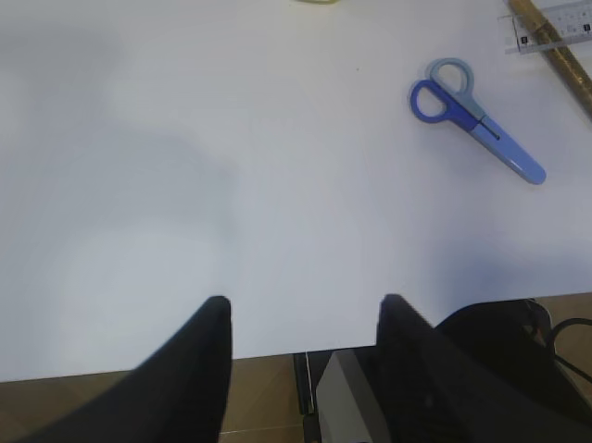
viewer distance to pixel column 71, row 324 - 0.348 m
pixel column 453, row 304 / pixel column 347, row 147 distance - 0.148 m
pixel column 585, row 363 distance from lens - 1.220 m
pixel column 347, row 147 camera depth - 0.353 m
